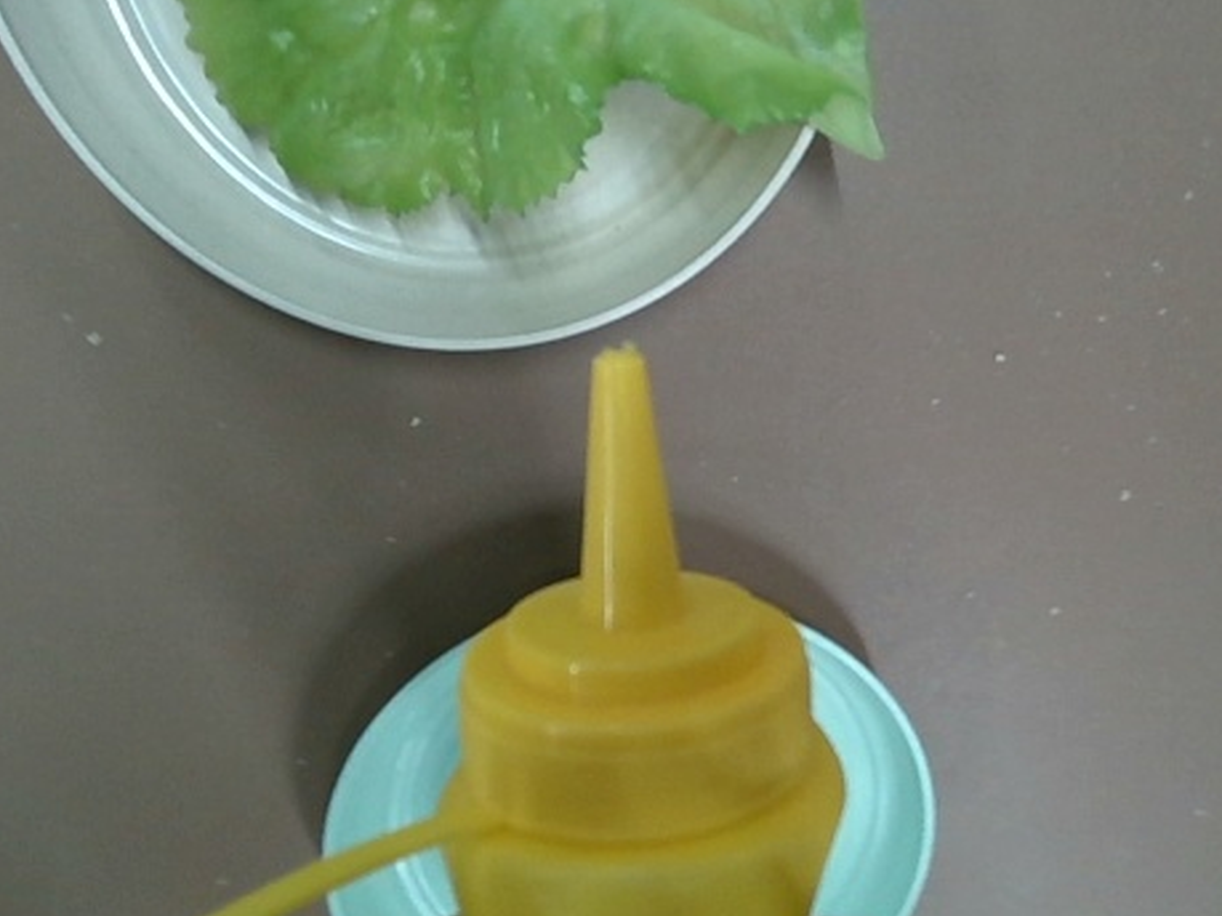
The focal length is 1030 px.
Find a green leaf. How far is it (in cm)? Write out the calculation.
Position in the image: (427, 27)
Edges: (190, 38), (863, 38)
Size in the image = 863 − 190 = 673 px
True size ≈ 15.5 cm
Depth = focal length × true size / size in the image = 1030 × 15.5 / 673 = 23.7 cm
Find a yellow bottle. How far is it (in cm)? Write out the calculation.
Position in the image: (645, 792)
Edges: (464, 744), (829, 744)
Size in the image = 829 − 464 = 365 px
True size ≈ 3.8 cm
Depth = focal length × true size / size in the image = 1030 × 3.8 / 365 = 10.7 cm
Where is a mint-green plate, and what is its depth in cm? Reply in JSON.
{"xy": [403, 760], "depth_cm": 32.0}
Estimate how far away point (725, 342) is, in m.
0.304
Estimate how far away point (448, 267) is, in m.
0.271
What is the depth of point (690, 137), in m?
0.269
